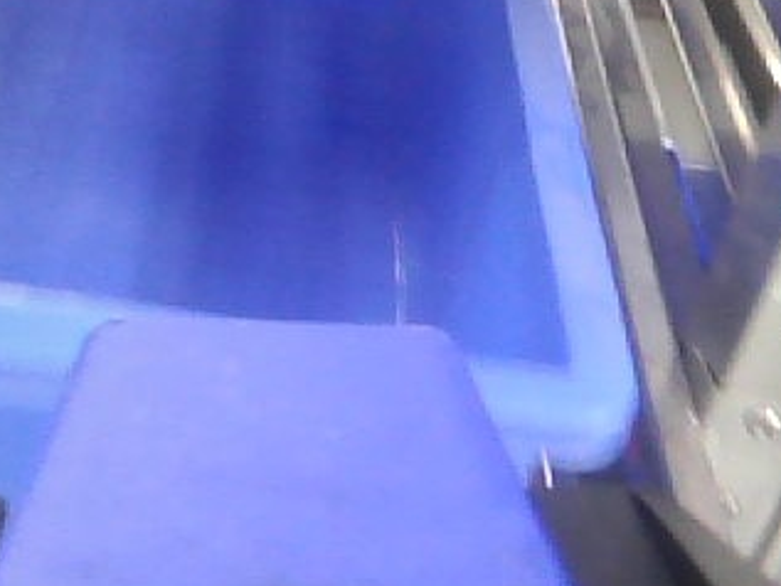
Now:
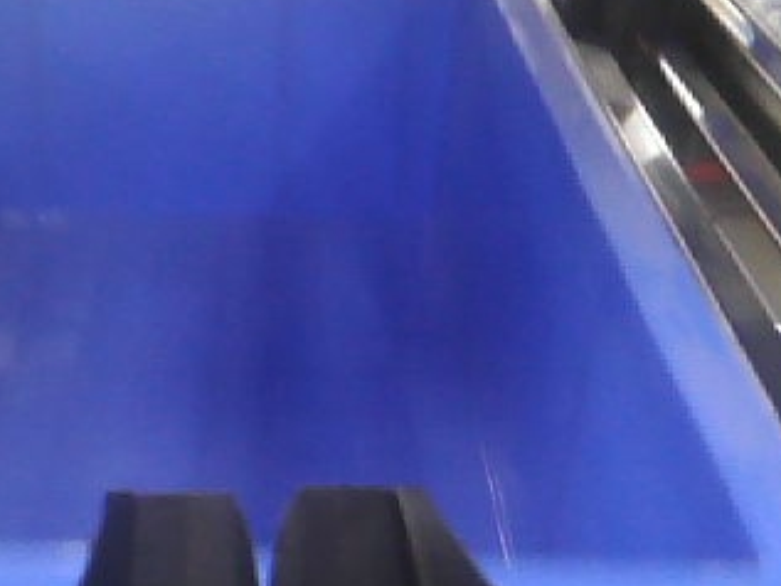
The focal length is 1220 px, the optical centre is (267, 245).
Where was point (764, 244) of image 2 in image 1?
[678, 78]
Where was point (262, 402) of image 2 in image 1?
[212, 169]
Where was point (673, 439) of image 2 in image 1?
[538, 267]
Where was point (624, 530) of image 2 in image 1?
[491, 326]
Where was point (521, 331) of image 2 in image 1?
[444, 144]
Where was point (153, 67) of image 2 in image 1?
out of view
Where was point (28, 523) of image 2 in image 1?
[1, 249]
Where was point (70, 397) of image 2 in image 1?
[42, 142]
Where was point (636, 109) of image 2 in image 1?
out of view
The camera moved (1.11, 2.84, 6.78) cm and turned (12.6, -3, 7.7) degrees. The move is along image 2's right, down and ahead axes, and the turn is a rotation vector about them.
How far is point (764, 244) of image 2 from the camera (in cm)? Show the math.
Match in image 1: (678, 78)
Lens distortion: small
Without the rotation = (678, 78) rotated by (-12.6, 3, -7.7) degrees = (737, 288)
Parallax in y = 288 - 244 = 44 px
Pixels from centre = 288 - 245 = 43 px
Depth = (focal length * move down - pixels from centre * move ahead) / parallax = (1220 * 2.84 - 43 * 6.78) / 44 = (3464.8 - 291.54) / 44 = 3173.26 / 44 = 72.1 cm
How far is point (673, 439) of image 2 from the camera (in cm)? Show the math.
Match in image 1: (538, 267)
Lens distortion: small
Without the rotation = (538, 267) rotated by (-12.6, 3, -7.7) degrees = (633, 499)
Parallax in y = 499 - 439 = 60 px
Pixels from centre = 499 - 245 = 254 px
Depth = (focal length * move down - pixels from centre * move ahead) / parallax = (1220 * 2.84 - 254 * 6.78) / 60 = (3464.8 - 1722.12) / 60 = 1742.68 / 60 = 29.0 cm
